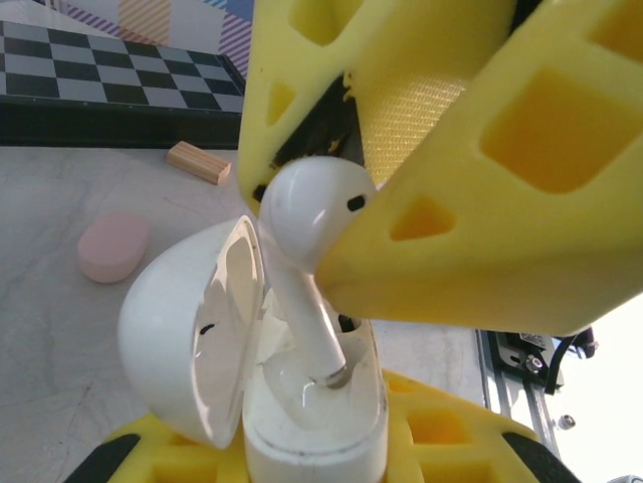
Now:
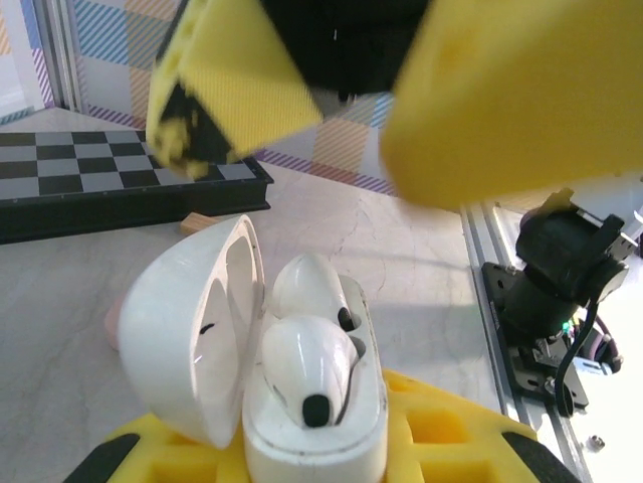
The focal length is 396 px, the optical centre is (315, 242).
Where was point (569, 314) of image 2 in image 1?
hidden
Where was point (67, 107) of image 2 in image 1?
[42, 2]
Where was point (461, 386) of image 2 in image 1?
[446, 355]
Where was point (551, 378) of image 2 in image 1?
[532, 357]
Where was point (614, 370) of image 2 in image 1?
[588, 355]
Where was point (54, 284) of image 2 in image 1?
[20, 198]
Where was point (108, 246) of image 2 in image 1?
[84, 164]
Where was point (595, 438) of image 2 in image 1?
[567, 417]
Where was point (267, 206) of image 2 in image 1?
hidden
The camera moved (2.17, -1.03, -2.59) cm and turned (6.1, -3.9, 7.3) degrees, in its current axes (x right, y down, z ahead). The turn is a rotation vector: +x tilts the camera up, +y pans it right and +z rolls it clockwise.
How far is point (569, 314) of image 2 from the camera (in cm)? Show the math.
In image 1: hidden, so can't triangulate
Depth ≈ 39.0 cm
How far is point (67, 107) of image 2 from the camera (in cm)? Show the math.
In image 1: (42, 2)
Lens distortion: small
Corrected for the turn = (42, 2) rotated by (-6.1, 3.9, -7.3) degrees = (70, 96)
Shift in y = 96 − 107 = -11 px
Pixels from centre = 96 − 242 = -146 px
Depth = (focal length × move down − pixels from centre × move ahead) ÷ shift = (396 × (-1.03) − (-146) × (-2.59)) ÷ (-11) = (-407.88 − 378.14) ÷ (-11) = -786.02 ÷ (-11) = 71.5 cm
